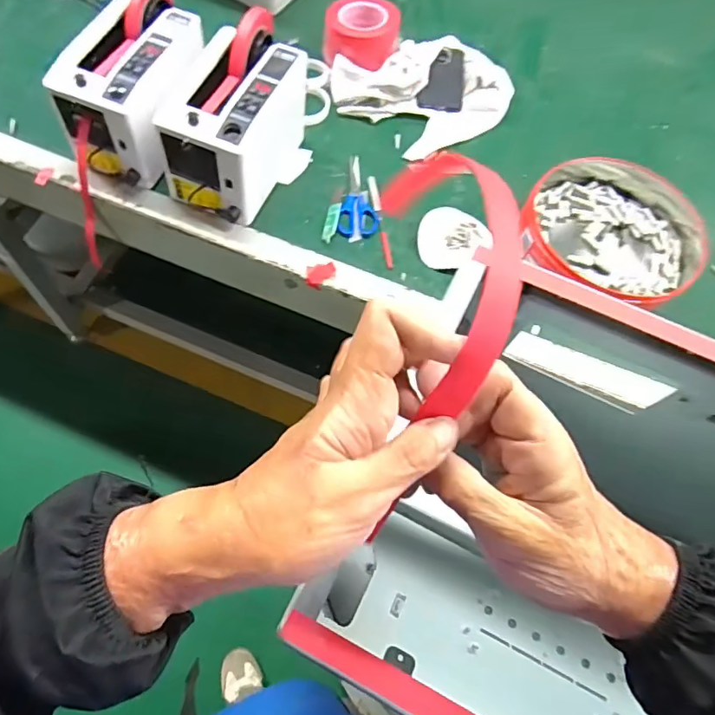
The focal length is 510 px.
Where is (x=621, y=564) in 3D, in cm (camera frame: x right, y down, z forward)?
(11.2, 8.9, 22.5)

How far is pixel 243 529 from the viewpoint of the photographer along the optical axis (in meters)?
0.179

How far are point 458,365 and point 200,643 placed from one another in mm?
1156

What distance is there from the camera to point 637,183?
2.787ft

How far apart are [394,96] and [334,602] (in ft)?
2.658

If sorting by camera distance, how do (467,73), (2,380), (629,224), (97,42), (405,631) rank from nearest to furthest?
(405,631)
(97,42)
(629,224)
(467,73)
(2,380)

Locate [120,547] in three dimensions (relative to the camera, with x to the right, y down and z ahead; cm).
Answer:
(-9.4, 7.5, 18.8)

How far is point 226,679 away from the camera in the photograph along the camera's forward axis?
106.0 centimetres

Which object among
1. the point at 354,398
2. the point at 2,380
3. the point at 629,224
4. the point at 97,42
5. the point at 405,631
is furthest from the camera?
the point at 2,380

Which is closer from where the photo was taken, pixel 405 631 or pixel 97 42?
pixel 405 631

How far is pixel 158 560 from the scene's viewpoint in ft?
0.600

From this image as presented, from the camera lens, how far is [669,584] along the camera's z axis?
224 millimetres

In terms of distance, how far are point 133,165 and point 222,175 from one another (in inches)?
6.16

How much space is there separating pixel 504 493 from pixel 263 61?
0.695m

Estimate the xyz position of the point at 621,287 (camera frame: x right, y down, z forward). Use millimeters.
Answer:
(374, -98, 777)

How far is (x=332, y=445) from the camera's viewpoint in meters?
0.186

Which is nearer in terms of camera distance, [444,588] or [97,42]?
[444,588]

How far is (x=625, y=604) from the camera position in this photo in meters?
0.223

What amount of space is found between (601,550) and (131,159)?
29.44 inches

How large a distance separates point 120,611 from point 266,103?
651 millimetres

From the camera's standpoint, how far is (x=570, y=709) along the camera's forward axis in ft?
1.777

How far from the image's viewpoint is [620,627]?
0.228 meters

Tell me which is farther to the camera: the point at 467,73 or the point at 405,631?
the point at 467,73
